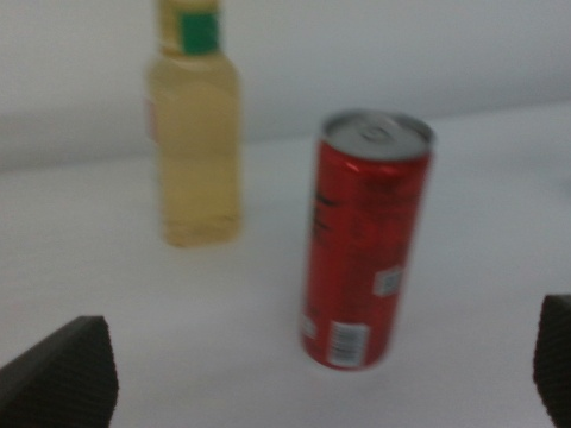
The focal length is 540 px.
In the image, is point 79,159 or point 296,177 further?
point 79,159

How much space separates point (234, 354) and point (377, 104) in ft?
1.353

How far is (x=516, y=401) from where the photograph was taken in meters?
0.305

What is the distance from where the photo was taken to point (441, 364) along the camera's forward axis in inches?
12.86

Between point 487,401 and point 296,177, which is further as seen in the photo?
point 296,177

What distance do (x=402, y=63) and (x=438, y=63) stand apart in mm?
50

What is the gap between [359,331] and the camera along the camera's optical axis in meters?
0.295

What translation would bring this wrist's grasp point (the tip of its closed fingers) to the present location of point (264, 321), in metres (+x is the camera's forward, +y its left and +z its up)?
(0.237, 0.022, -0.042)

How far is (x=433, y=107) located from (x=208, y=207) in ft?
1.300

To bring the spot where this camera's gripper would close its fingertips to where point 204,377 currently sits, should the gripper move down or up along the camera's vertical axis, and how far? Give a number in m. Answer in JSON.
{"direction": "down", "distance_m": 0.067}

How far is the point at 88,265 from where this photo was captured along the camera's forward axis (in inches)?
15.68

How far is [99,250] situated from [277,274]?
137mm

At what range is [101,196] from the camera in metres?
0.475

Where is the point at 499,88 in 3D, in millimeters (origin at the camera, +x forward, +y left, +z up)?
(696, -279, 164)

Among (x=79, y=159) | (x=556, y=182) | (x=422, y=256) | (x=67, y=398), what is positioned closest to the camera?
(x=67, y=398)

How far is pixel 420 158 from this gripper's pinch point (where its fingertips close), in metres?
0.144

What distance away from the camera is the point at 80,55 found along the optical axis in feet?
1.673

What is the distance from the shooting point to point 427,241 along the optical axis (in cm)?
42.4

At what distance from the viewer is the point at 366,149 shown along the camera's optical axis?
0.245 meters

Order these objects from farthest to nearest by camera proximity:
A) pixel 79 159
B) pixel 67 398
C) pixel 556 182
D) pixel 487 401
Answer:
pixel 79 159
pixel 556 182
pixel 487 401
pixel 67 398

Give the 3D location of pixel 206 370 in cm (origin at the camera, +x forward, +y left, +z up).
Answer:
(32.2, 4.7, -9.3)

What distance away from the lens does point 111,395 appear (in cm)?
11.8

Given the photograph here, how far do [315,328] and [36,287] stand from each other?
0.203 meters

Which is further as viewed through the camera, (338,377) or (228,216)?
(228,216)

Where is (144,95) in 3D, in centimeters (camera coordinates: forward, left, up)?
(55.2, 14.2, 12.0)

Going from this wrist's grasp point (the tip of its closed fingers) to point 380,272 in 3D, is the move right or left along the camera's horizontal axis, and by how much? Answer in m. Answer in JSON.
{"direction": "right", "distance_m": 0.039}

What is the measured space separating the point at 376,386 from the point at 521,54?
0.535 m
